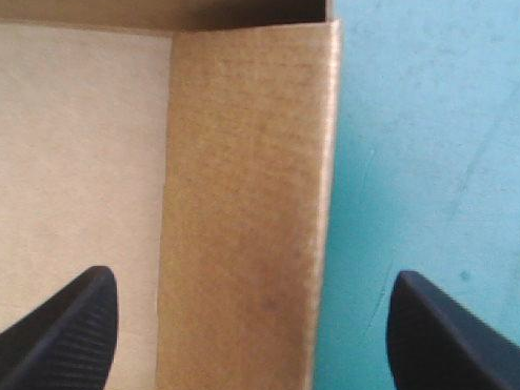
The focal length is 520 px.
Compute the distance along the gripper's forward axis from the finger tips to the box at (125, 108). 13.2cm.
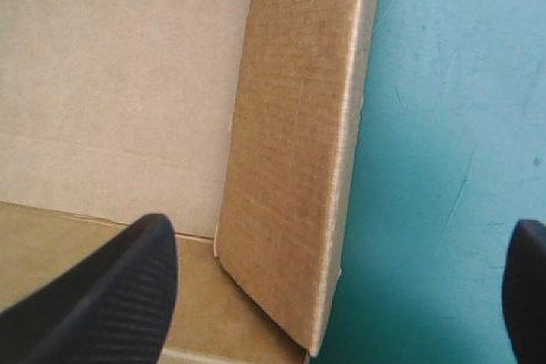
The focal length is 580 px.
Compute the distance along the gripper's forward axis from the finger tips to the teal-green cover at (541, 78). 17.7cm.
